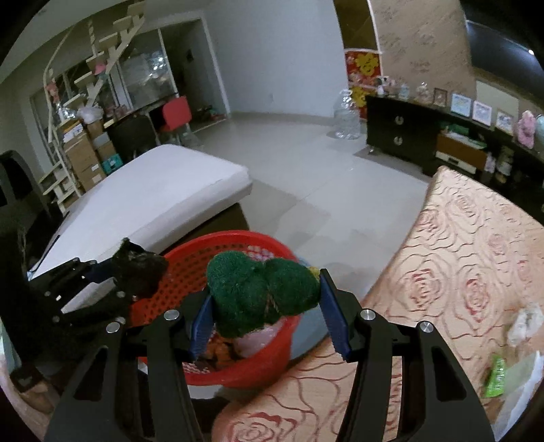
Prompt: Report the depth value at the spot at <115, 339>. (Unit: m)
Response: about 0.052 metres

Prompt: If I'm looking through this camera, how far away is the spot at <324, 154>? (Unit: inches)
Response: about 57.6 inches

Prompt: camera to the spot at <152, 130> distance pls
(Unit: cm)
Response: about 182.2 centimetres

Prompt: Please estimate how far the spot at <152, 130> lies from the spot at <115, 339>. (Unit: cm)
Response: about 238.0 centimetres

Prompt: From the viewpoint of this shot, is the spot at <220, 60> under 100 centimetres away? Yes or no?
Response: no

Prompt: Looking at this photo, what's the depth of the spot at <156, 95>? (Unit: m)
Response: about 2.487 metres

